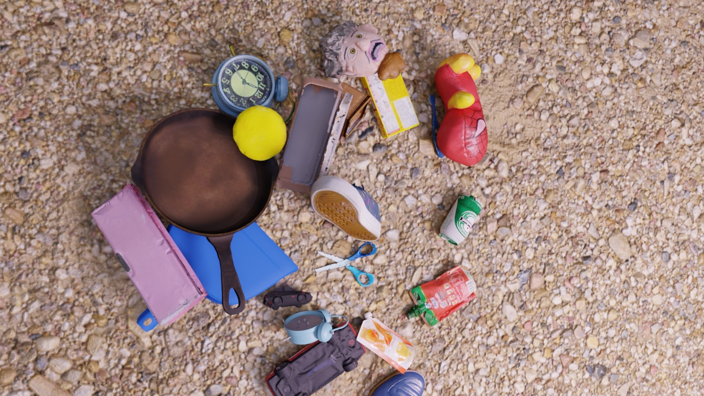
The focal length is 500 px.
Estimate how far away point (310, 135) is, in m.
0.840
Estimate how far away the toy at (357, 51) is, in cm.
94.4
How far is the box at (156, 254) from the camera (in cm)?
83.6
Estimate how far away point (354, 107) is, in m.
0.913
